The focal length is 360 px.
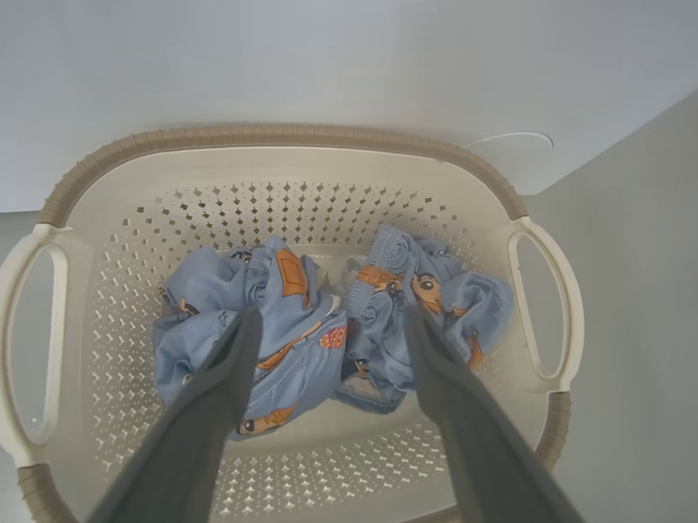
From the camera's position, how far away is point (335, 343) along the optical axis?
23.8cm

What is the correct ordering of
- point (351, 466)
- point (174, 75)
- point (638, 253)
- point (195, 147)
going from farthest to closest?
point (638, 253), point (351, 466), point (195, 147), point (174, 75)

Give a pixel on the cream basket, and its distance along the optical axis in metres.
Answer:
[284,157], 0.224 metres

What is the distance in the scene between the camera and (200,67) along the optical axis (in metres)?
0.156

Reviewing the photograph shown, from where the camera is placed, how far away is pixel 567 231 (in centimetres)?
40.2

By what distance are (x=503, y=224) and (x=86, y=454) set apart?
27.9 cm

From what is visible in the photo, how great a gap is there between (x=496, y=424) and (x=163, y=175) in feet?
0.701

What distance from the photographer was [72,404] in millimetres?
174

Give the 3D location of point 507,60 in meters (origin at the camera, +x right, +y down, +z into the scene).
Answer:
(0.079, -0.101, 0.176)

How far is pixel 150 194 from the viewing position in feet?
0.698

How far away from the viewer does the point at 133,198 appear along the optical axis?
206 mm

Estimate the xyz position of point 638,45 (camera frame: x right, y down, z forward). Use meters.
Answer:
(0.146, -0.109, 0.174)

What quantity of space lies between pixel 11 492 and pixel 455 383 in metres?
0.359

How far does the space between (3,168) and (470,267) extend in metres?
0.318

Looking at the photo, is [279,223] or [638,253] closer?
[279,223]

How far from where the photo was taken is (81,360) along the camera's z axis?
0.183 meters

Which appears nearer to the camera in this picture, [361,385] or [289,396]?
[289,396]

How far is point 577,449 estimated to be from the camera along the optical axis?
34.1 centimetres
